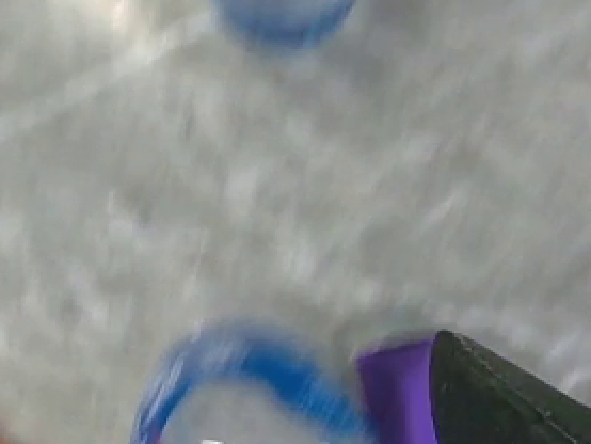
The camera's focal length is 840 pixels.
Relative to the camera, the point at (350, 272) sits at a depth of 36.9 cm.
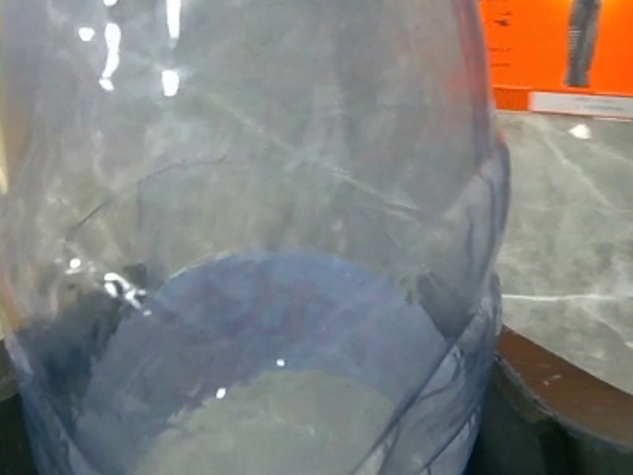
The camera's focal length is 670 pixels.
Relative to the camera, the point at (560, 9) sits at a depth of 33.7 cm.
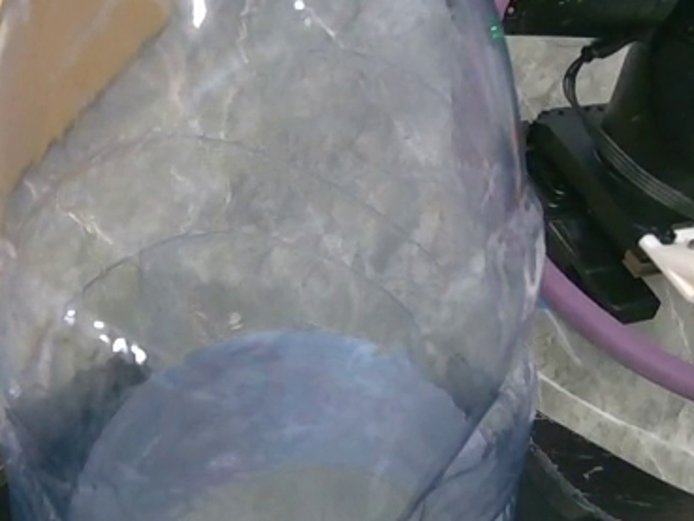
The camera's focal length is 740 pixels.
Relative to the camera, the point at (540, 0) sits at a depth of 21.1 cm.
